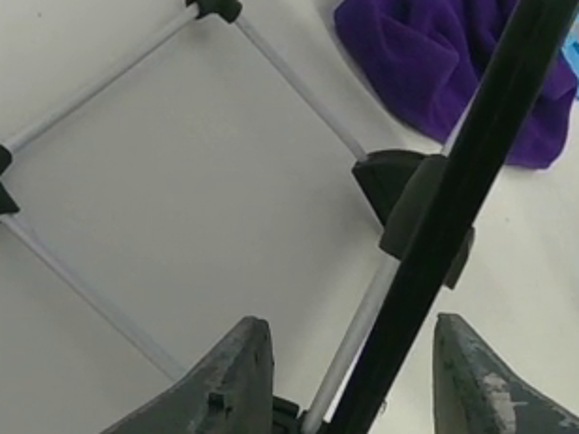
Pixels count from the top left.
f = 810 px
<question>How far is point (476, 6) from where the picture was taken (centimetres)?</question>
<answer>49.8cm</answer>
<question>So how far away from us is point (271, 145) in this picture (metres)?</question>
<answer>0.347m</answer>
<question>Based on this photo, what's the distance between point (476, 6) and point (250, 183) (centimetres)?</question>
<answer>24.5cm</answer>
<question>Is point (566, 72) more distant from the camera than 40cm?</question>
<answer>Yes</answer>
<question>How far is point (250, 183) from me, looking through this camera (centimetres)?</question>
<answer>32.8cm</answer>
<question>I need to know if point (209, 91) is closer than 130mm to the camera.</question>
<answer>No</answer>
